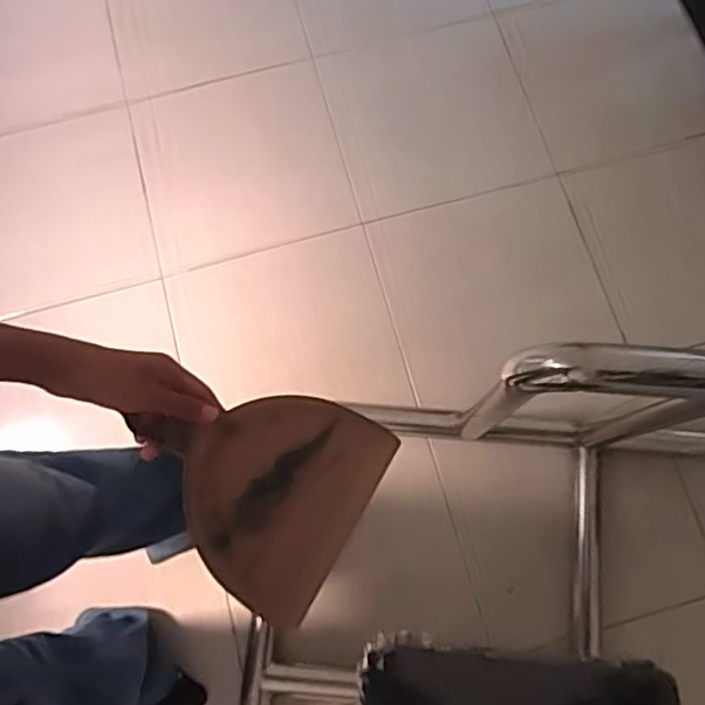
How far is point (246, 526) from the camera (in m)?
0.51
